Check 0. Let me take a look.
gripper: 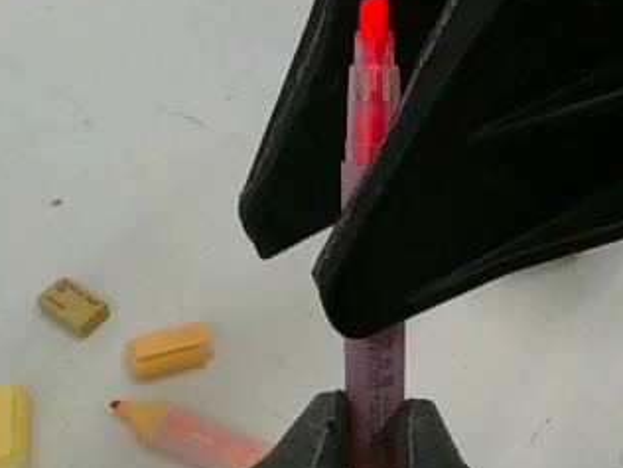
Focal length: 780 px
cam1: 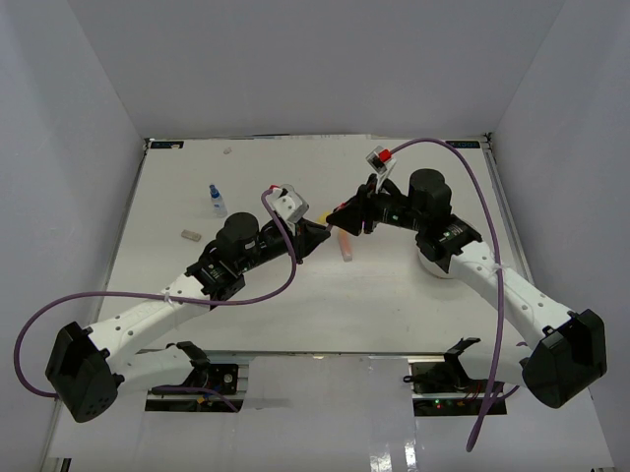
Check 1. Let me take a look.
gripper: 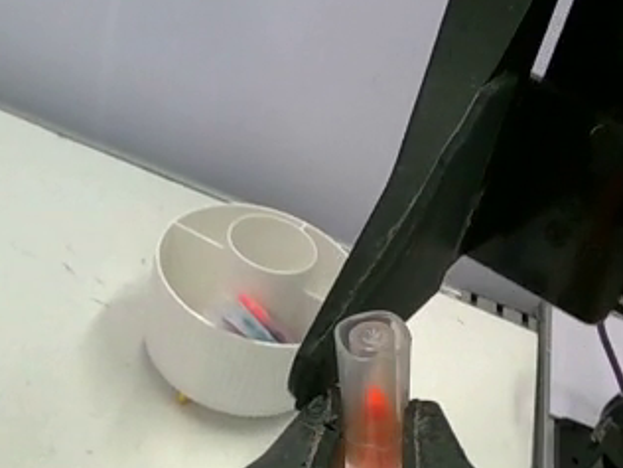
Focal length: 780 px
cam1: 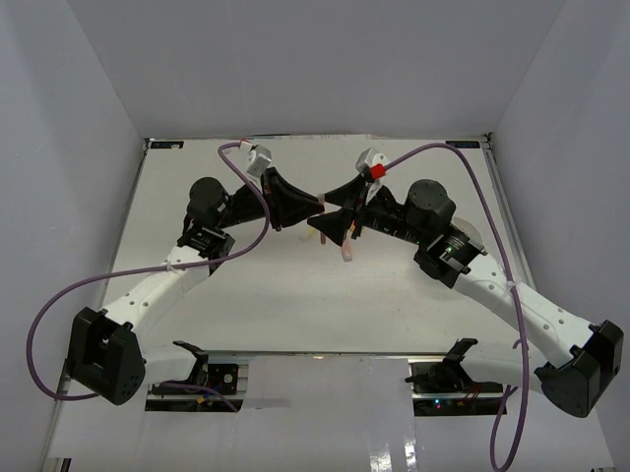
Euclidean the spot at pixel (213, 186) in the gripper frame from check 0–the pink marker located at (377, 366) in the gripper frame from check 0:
0.403 m
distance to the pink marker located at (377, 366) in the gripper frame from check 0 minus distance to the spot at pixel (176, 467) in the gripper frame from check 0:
-0.264 m
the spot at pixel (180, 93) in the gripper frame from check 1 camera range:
0.793 m
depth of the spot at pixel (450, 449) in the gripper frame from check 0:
0.110 m
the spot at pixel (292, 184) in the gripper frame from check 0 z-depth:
0.155 m
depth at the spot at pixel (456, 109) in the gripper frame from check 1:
0.154 m
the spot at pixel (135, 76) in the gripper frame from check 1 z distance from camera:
0.797 m
